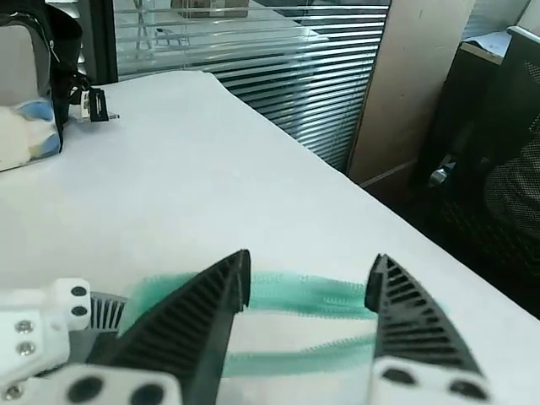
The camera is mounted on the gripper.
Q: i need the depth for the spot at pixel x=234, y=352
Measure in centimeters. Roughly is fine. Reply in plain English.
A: The spot at pixel x=234, y=352 lies at roughly 34 centimeters from the camera.
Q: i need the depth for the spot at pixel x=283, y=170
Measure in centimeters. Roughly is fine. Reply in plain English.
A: The spot at pixel x=283, y=170 lies at roughly 56 centimeters from the camera.
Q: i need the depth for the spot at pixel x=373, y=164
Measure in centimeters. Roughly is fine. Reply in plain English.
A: The spot at pixel x=373, y=164 lies at roughly 134 centimeters from the camera.
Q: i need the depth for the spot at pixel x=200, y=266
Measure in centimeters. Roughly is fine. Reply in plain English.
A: The spot at pixel x=200, y=266 lies at roughly 40 centimeters from the camera.
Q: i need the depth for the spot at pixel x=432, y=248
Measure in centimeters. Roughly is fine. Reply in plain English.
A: The spot at pixel x=432, y=248 lies at roughly 49 centimeters from the camera.
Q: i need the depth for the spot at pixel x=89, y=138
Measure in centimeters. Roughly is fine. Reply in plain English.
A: The spot at pixel x=89, y=138 lies at roughly 52 centimeters from the camera.
